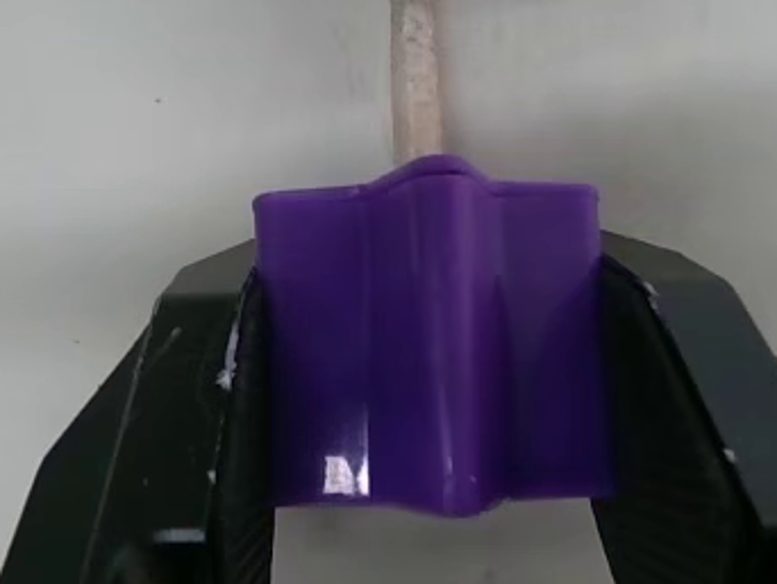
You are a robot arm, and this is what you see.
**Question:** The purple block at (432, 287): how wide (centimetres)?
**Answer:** 2.9 centimetres.

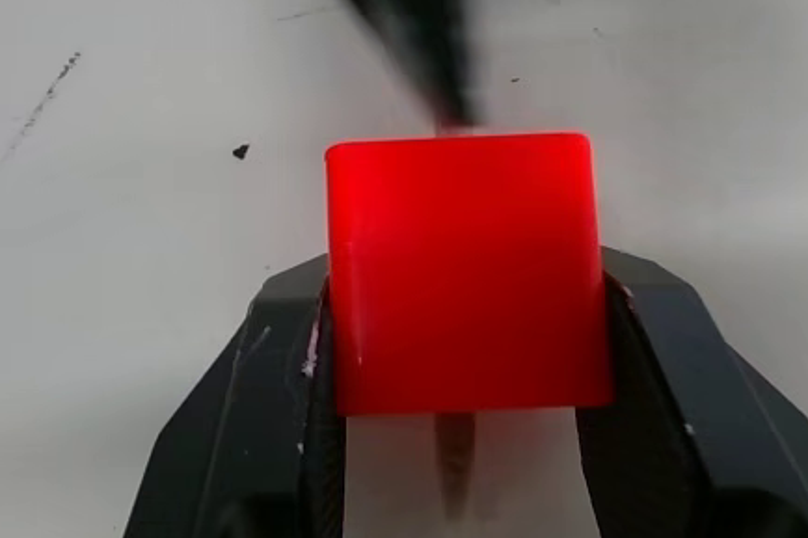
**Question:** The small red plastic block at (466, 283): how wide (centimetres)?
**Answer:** 2.9 centimetres.

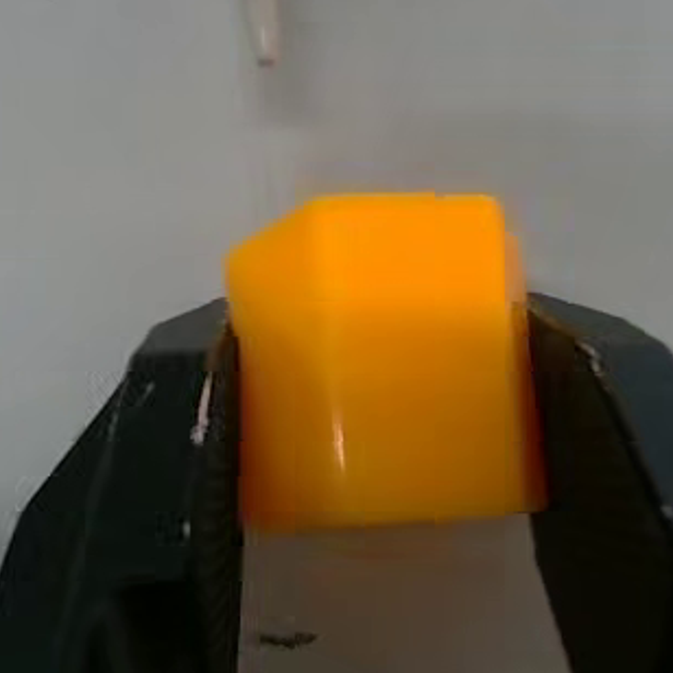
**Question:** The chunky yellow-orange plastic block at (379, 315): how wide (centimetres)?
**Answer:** 2.7 centimetres.

